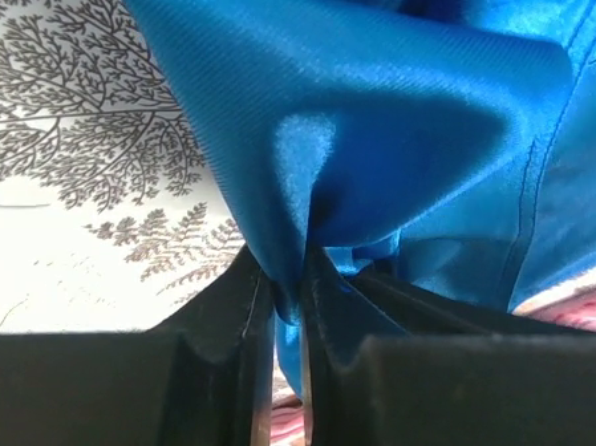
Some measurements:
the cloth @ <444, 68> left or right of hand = right
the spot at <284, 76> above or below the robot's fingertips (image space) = above
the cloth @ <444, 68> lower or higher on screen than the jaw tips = higher
